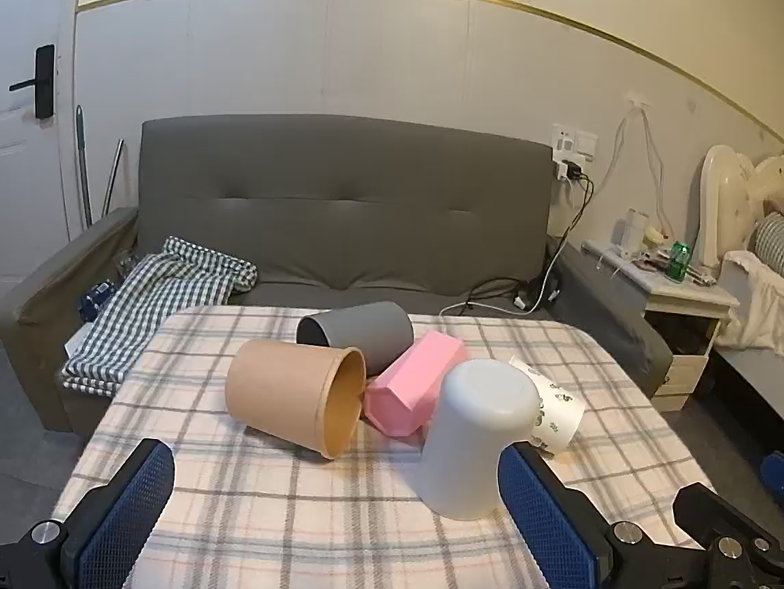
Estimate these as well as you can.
width of the brown paper cup located at (299, 394) (m): 0.07
the brown paper cup located at (299, 394) → the pink box located at (401, 400) length (m): 0.09
less depth (the brown paper cup located at (299, 394) vs the grey cup located at (378, 329)): brown paper cup
depth order the pink box located at (401, 400) vs the checked cloth located at (280, 558) - farther: pink box
